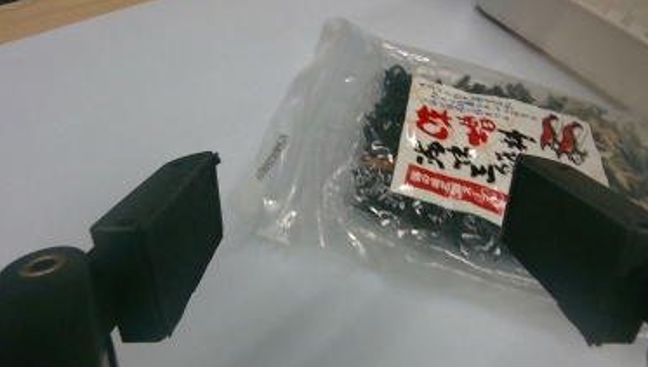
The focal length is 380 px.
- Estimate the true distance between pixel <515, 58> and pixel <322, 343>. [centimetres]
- 28.0 centimetres
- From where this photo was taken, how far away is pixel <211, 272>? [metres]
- 0.182 metres
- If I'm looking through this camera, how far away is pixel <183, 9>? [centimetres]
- 29.7 centimetres
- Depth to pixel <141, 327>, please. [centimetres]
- 7.3 centimetres
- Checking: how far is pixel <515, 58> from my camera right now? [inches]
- 12.3 inches
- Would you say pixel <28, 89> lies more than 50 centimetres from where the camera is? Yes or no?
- No
